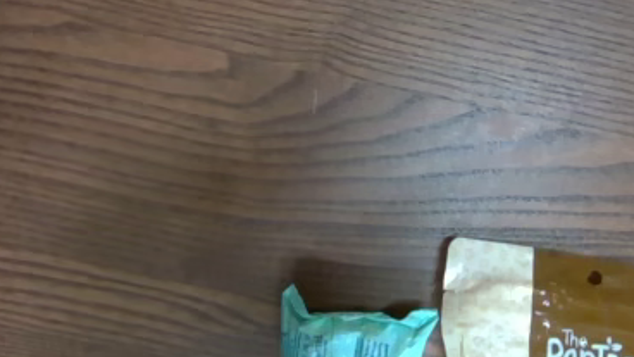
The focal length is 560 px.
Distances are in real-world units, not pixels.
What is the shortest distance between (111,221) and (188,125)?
6.5 cm

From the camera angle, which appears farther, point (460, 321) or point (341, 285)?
point (341, 285)

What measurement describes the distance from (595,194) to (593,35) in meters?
0.083

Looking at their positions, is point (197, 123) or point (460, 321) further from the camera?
point (197, 123)

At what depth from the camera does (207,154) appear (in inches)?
11.74

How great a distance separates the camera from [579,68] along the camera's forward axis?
11.22 inches

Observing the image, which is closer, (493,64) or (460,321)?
(460,321)

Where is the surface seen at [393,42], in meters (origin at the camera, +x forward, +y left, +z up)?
(0.291, -0.040, 0.070)

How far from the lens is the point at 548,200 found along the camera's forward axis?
28.7 cm

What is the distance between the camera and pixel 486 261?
0.277 meters

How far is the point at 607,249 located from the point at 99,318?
0.895 feet

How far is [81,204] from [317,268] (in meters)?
0.128

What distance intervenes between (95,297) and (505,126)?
0.767 ft

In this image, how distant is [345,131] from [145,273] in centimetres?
12.9

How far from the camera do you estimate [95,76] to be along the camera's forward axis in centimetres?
30.2

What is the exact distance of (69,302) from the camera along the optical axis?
30.4 cm

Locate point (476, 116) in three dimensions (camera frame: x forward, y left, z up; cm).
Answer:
(28.9, -8.4, 3.2)

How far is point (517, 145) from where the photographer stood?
0.943 ft

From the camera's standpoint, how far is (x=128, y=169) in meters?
0.301

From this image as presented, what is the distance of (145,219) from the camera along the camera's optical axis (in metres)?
0.301

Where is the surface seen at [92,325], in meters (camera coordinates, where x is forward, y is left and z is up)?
(0.303, 0.119, -0.078)
